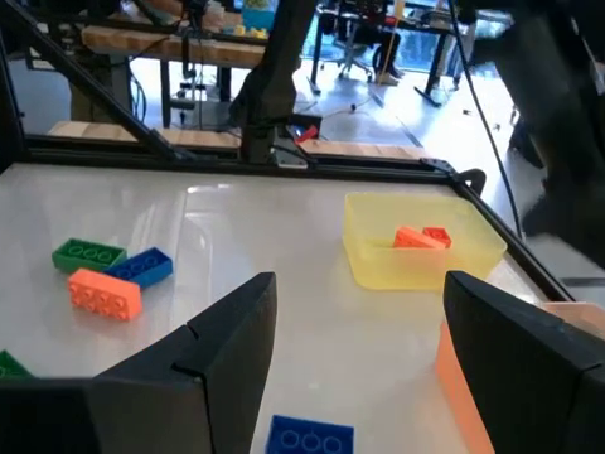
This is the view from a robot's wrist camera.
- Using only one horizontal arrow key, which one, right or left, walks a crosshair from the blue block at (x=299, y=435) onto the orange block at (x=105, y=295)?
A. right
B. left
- B
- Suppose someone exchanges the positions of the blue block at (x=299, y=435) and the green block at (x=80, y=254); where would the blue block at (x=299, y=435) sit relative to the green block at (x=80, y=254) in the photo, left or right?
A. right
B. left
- B
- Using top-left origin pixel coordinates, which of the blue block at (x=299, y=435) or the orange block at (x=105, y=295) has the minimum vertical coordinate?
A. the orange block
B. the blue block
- A
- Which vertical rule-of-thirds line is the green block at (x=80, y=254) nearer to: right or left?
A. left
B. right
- A
